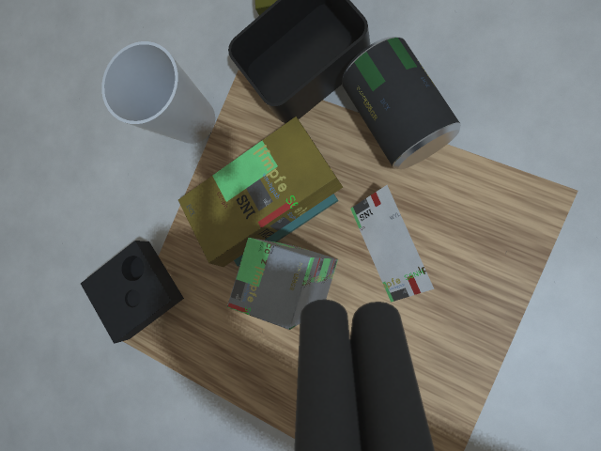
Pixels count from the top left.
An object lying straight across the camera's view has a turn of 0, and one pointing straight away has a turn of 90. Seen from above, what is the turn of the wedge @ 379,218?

About 68 deg

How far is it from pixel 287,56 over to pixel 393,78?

About 15.4 centimetres

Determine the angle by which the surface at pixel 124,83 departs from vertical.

About 6 deg

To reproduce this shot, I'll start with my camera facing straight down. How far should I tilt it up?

About 14 deg

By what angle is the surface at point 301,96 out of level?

About 89 deg

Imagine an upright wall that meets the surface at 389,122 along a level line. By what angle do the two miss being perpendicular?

About 36 deg

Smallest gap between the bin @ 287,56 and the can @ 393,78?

About 1.2 centimetres

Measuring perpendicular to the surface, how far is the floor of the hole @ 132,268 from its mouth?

About 1.7 centimetres

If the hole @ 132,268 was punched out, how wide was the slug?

About 2.9 centimetres

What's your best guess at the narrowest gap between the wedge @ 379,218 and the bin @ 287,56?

About 11.8 centimetres

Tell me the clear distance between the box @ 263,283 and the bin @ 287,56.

About 13.9 centimetres

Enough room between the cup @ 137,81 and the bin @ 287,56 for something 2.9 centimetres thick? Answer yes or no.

Yes

